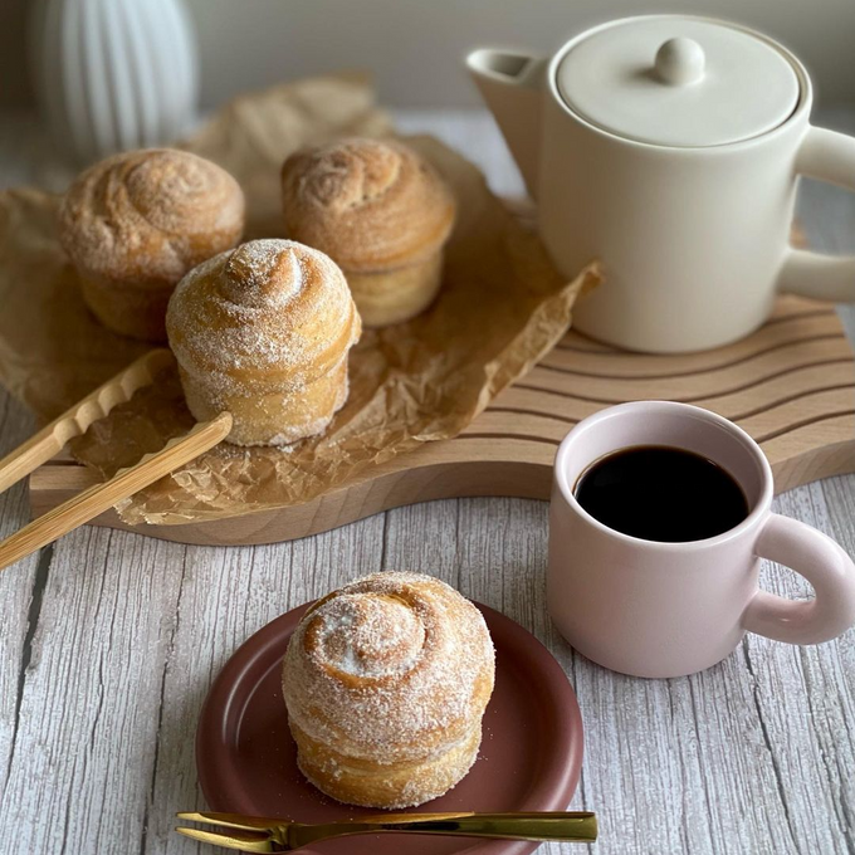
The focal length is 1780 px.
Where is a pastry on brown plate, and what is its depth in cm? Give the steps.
Location: (389, 689)
Edge pixels: (364, 805), (414, 573)
Size in the image = sqrt((414 - 364)^2 + (805 - 573)^2) = 237 px
Physical size: about 8.1 cm
Distance = focal length * physical size / size in the image = 1780 * 8.1 / 237 = 60.8 cm
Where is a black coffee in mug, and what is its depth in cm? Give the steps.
Location: (661, 494)
Edge pixels: (576, 483), (747, 504)
Size in the image = sqrt((747 - 576)^2 + (504 - 483)^2) = 172 px
Physical size: about 6.4 cm
Distance = focal length * physical size / size in the image = 1780 * 6.4 / 172 = 66.2 cm
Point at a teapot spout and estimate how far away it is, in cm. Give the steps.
Location: (513, 102)
Edge pixels: (498, 50), (536, 198)
Size in the image = sqrt((536 - 498)^2 + (198 - 50)^2) = 153 px
Physical size: about 7.0 cm
Distance = focal length * physical size / size in the image = 1780 * 7.0 / 153 = 81.4 cm
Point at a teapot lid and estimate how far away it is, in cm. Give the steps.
Location: (679, 81)
Edge pixels: (556, 73), (800, 88)
Size in the image = sqrt((800 - 556)^2 + (88 - 73)^2) = 244 px
Physical size: about 10.3 cm
Distance = focal length * physical size / size in the image = 1780 * 10.3 / 244 = 75.1 cm
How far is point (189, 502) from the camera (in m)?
0.725
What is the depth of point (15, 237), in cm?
87.5
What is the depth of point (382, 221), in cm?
79.0
